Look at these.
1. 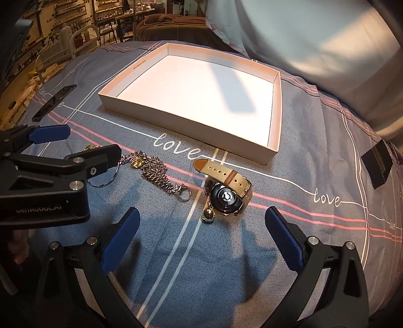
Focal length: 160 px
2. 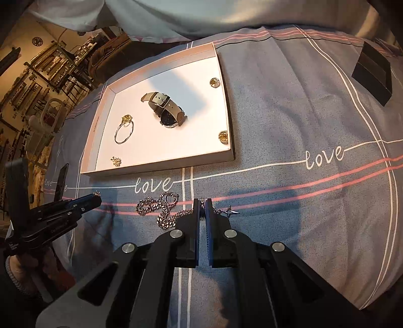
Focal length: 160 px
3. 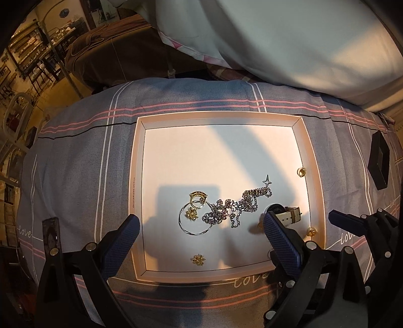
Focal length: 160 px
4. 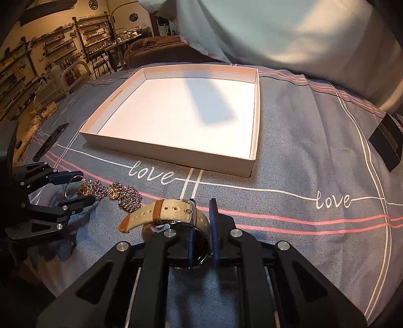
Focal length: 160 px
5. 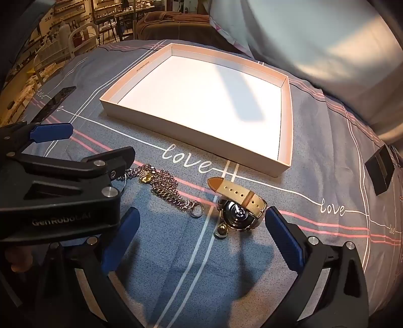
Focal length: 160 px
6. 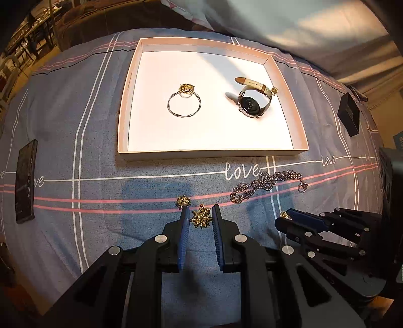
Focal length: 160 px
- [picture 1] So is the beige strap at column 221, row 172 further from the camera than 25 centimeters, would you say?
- No
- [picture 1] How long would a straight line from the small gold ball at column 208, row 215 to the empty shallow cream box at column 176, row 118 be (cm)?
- About 12.3 centimeters.
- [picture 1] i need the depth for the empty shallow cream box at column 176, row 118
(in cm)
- The depth is 19.0 centimeters.
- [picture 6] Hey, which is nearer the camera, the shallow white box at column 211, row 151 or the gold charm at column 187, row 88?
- The closer one is the shallow white box.
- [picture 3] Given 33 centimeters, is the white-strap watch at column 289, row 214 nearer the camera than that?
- Yes
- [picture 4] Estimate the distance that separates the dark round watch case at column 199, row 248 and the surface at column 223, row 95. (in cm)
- Around 26.5 centimeters, point to point.
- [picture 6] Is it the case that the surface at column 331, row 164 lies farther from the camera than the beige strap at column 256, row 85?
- Yes
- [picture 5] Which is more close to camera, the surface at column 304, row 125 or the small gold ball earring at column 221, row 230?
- The closer one is the small gold ball earring at column 221, row 230.
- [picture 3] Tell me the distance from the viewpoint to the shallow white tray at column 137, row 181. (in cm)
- Around 21.4 centimeters.
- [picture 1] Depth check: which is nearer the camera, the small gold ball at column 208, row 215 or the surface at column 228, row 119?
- the small gold ball at column 208, row 215
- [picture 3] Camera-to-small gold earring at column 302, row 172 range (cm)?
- I'd estimate 23.8 centimeters.
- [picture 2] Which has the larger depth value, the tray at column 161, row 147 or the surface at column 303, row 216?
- The farther one is the tray at column 161, row 147.
